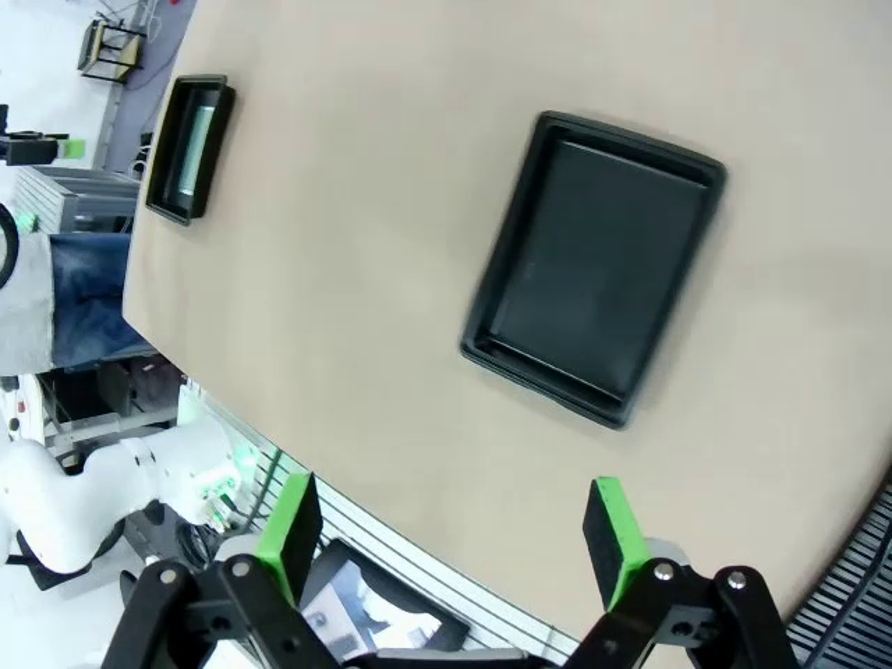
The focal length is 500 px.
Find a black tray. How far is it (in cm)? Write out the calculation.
Position in the image: (611, 208)
Edge pixels: (500, 234), (675, 298)
Span in the image = √((675 − 500)² + (298 − 234)²) = 186 px
Physical span ≈ 13.0 cm
Depth = focal length × physical span / span in the image = 500 × 13.0 / 186 = 34.9 cm
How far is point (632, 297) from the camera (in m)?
0.335
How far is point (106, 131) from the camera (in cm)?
242.5
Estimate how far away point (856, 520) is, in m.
0.261
